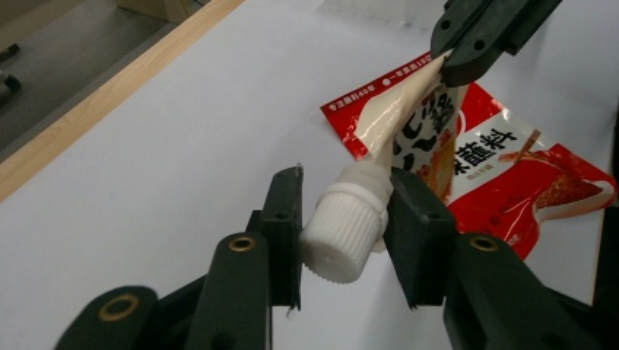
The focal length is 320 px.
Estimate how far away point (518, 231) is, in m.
0.232
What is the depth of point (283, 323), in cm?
23.3
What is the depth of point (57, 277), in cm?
27.2
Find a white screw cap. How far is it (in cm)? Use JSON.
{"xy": [342, 232], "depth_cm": 8.0}
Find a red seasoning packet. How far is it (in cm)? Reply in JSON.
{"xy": [524, 184], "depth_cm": 25.0}
